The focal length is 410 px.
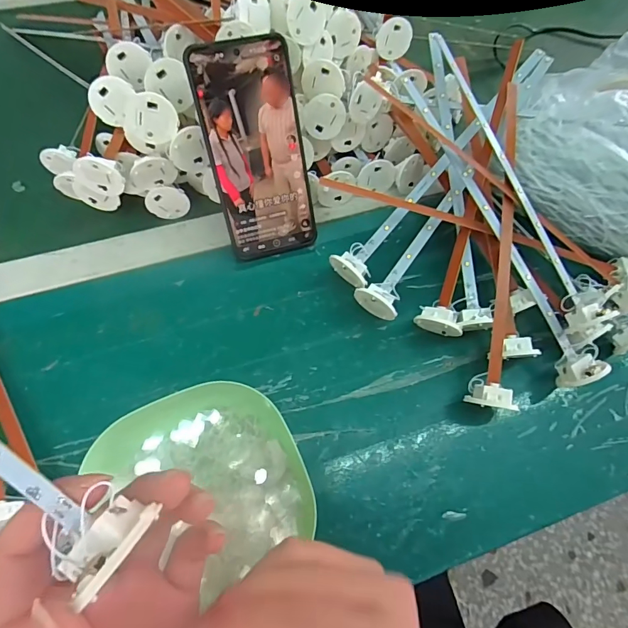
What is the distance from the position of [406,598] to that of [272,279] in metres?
0.257

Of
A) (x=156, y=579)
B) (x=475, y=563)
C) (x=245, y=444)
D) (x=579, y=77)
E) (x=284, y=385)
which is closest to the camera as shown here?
(x=156, y=579)

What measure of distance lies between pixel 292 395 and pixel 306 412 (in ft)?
0.056

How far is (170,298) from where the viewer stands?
35.5cm

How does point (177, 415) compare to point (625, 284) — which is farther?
point (625, 284)

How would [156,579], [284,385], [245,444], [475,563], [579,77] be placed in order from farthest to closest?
[475,563] → [579,77] → [284,385] → [245,444] → [156,579]

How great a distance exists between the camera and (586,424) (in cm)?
33.4

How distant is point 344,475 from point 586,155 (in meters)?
0.338

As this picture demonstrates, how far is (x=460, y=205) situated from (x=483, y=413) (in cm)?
17.9

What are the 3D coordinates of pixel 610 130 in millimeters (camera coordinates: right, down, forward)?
(264, -163, 369)

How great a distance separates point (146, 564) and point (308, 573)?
70 millimetres

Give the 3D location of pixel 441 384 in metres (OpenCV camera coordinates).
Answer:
(0.106, 0.058, 0.344)

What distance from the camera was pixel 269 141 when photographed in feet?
1.103

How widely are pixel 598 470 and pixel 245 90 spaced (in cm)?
40.0

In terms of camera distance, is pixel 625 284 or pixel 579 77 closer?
pixel 625 284

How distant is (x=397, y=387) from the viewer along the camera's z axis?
1.108ft

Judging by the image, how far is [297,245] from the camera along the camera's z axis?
38.2 centimetres

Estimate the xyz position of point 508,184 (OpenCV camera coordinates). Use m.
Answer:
(0.165, -0.110, 0.352)

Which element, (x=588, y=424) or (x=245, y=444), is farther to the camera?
(x=588, y=424)

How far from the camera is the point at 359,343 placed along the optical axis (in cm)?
35.1

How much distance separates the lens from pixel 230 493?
0.288 metres

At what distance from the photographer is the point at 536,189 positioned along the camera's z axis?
1.232ft

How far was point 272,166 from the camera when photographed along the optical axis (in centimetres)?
34.5
